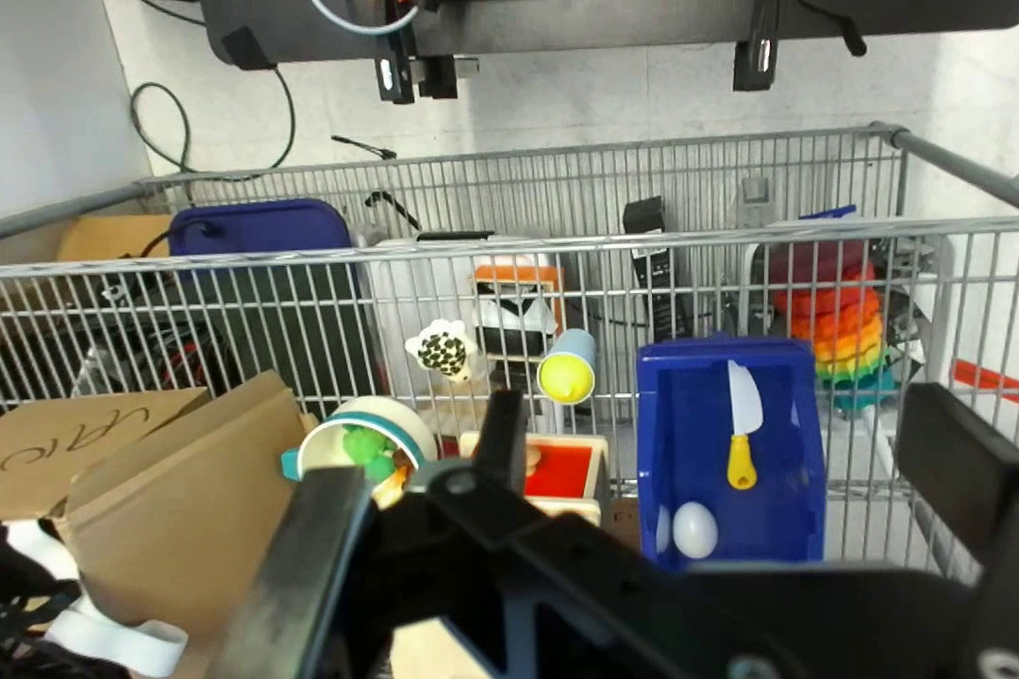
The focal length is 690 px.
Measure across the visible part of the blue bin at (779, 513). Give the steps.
Actual span ≈ 13.9 cm
Opposite edges: (637, 457), (823, 446)
Span in the image = √((823 − 637)² + (457 − 446)²) = 186 px
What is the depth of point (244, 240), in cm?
106.2
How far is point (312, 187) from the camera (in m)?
1.351
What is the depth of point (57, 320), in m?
0.865
